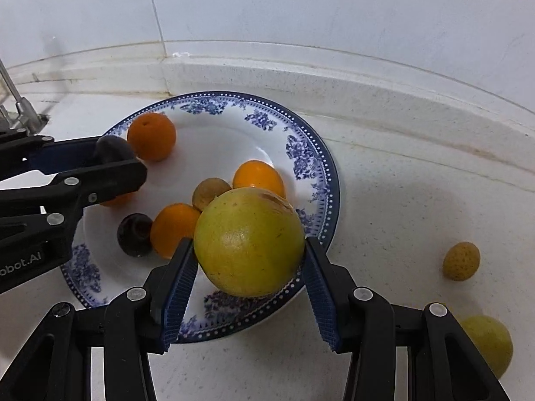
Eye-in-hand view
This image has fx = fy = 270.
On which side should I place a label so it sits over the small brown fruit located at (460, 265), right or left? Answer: Right.
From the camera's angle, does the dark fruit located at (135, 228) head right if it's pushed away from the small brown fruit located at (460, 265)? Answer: No.
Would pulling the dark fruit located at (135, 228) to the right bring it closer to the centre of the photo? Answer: Yes.
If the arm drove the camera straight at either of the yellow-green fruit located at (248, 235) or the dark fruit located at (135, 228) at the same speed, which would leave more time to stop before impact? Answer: The dark fruit.
